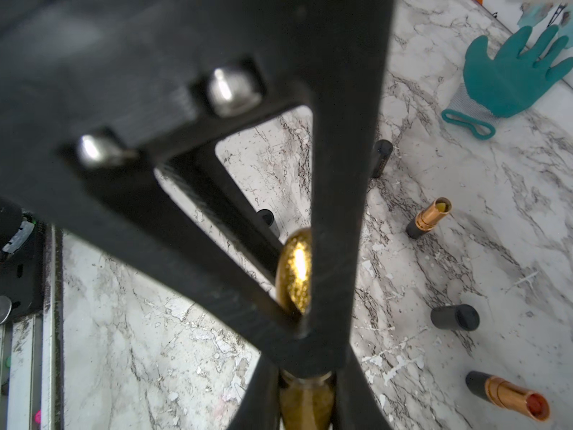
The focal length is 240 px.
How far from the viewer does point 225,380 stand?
0.232 metres

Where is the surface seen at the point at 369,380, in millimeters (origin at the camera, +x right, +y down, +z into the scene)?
(78, 143, 220)

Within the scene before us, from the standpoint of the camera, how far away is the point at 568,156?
0.929 feet

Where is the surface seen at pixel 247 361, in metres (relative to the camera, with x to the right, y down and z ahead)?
(-0.037, 0.131, 0.235)

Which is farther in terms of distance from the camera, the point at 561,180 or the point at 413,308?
the point at 561,180

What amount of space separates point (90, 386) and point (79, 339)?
0.045 m

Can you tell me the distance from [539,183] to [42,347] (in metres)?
0.575

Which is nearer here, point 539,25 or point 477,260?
point 477,260

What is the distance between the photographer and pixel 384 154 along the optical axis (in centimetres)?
25.6

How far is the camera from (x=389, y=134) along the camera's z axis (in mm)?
316

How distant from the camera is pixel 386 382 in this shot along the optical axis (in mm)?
218

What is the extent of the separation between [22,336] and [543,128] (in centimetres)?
65.5

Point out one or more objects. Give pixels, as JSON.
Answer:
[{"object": "gold lipstick tube", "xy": [295, 271]}]

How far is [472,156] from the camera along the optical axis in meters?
0.294

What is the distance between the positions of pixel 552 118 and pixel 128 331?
1.890ft

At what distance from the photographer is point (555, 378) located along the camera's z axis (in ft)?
0.674

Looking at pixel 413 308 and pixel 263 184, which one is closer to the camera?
pixel 413 308

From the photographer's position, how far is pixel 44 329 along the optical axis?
0.859 ft
